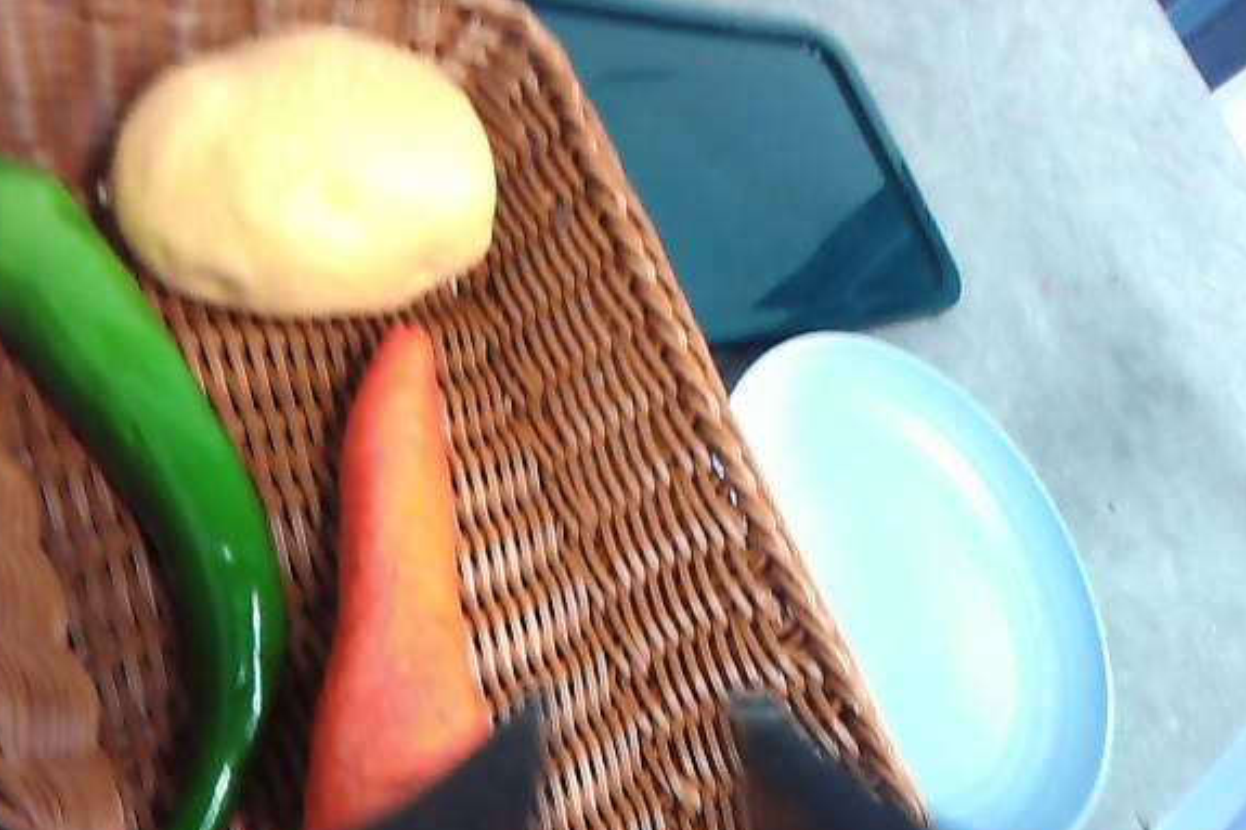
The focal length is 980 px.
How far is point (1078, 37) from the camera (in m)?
0.747
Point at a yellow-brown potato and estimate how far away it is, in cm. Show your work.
Position in the image: (302, 174)
Edge pixels: (111, 172), (492, 172)
Size in the image = 492 - 111 = 381 px
Real size ≈ 8.9 cm
Distance from the camera = focal length × real size / size in the image = 980 × 8.9 / 381 = 22.9 cm
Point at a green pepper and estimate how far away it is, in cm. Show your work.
Position in the image: (22, 250)
Edge pixels: (21, 164), (239, 783)
Size in the image = √((239 - 21)² + (783 - 164)²) = 656 px
Real size ≈ 13.8 cm
Distance from the camera = focal length × real size / size in the image = 980 × 13.8 / 656 = 20.6 cm
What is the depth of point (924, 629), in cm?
38.3
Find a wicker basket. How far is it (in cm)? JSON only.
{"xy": [638, 586], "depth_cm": 28.4}
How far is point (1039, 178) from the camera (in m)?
0.610
